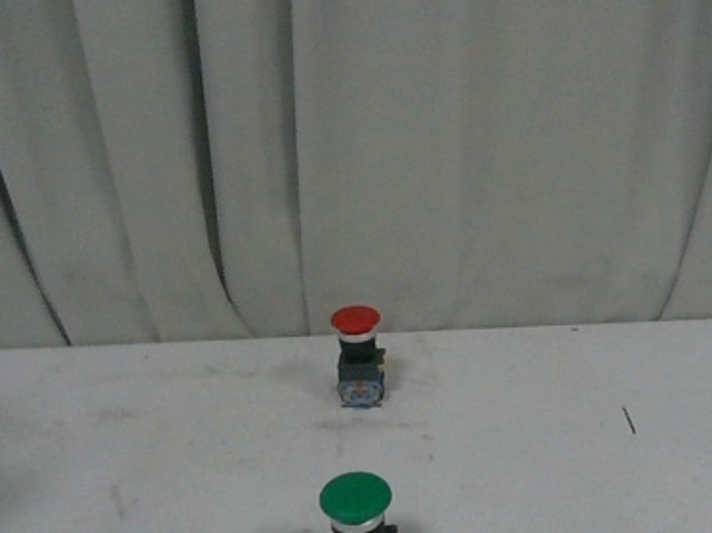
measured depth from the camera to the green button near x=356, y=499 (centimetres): 41.7
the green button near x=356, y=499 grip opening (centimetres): 3.9
